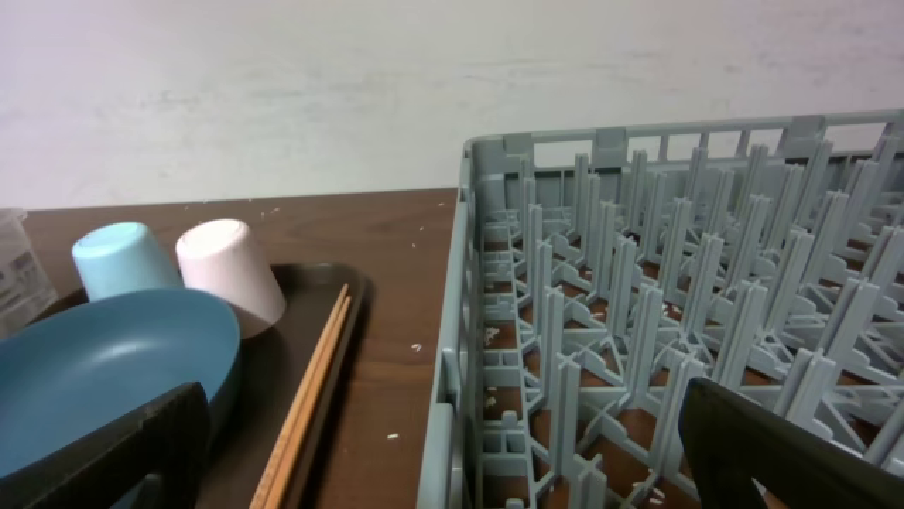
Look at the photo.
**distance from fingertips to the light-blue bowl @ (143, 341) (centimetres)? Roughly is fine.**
36 cm away.

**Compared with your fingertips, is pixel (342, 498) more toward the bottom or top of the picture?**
Pixel (342, 498) is closer to the bottom edge than the fingertips.

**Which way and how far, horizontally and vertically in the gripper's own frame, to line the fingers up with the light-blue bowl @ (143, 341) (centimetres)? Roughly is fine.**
It's 24 cm left and 14 cm down in the gripper's frame.

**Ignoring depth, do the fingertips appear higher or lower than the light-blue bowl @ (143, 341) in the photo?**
In the photo, the fingertips appear lower than the light-blue bowl @ (143, 341).

